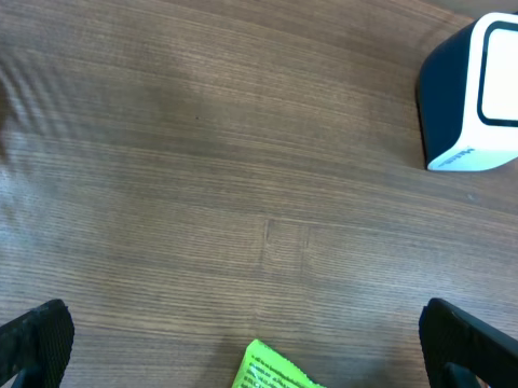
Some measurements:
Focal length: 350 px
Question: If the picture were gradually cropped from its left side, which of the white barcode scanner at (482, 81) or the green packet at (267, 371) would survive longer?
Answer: The white barcode scanner.

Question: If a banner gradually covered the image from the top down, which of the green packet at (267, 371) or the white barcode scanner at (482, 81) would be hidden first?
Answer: The white barcode scanner.

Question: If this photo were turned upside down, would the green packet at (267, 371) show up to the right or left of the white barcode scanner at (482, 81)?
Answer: Right.

